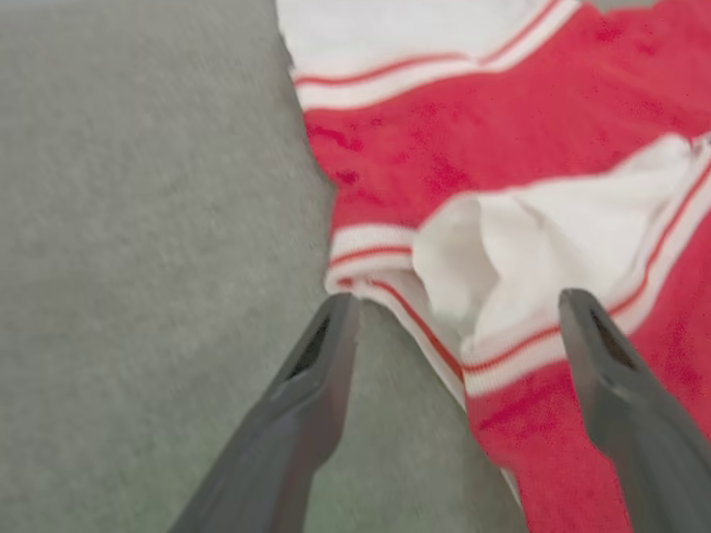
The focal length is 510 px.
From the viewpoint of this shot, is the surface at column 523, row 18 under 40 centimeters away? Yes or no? yes
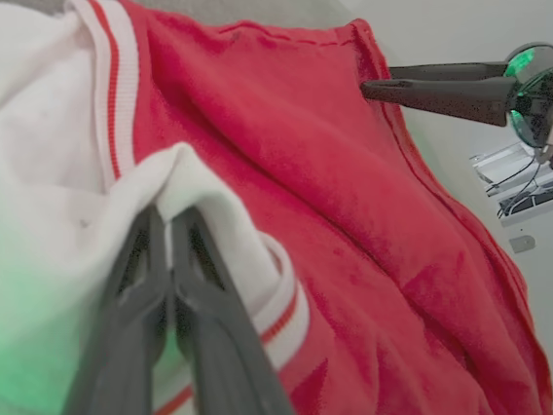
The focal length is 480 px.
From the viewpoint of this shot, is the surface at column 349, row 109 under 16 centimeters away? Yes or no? no
